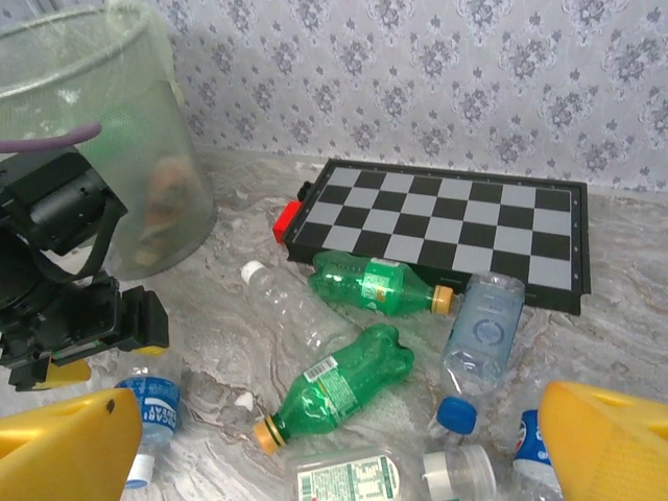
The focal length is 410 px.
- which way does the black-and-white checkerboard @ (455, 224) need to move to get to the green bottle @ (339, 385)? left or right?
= left
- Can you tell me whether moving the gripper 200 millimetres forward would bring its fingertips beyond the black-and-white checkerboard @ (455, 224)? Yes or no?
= no
